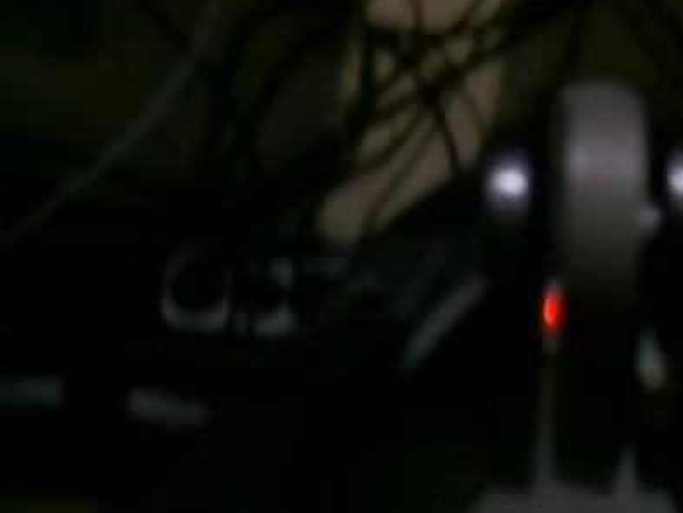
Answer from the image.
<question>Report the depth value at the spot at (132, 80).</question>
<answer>I'd say 0.800 m.</answer>
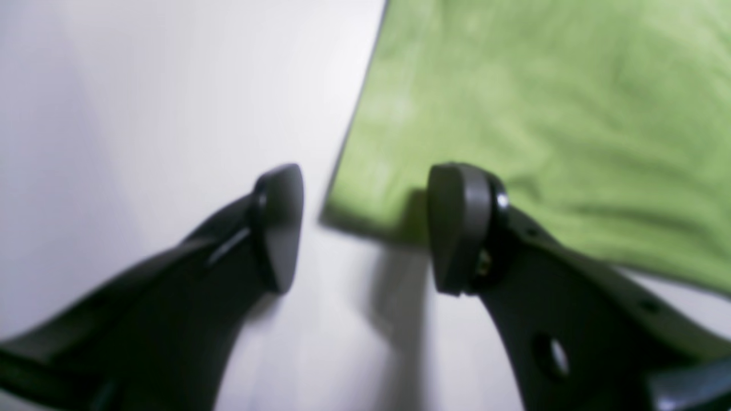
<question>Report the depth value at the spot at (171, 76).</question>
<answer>I'd say 0.110 m.</answer>
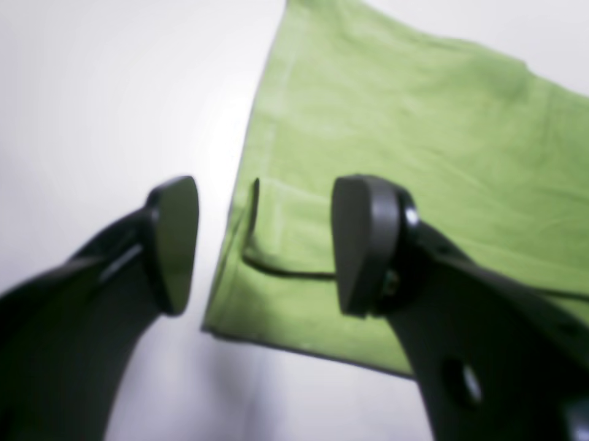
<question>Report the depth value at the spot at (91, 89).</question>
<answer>I'd say 0.205 m.</answer>
